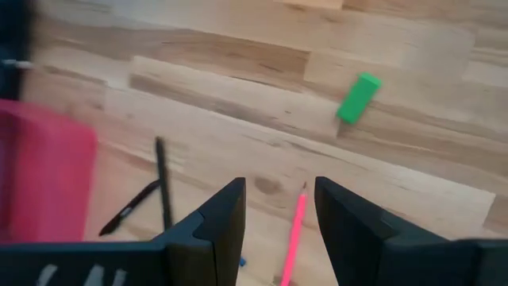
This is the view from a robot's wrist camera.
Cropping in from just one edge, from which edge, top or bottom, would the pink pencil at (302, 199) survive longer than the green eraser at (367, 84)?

top

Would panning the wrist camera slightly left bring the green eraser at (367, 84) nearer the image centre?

no

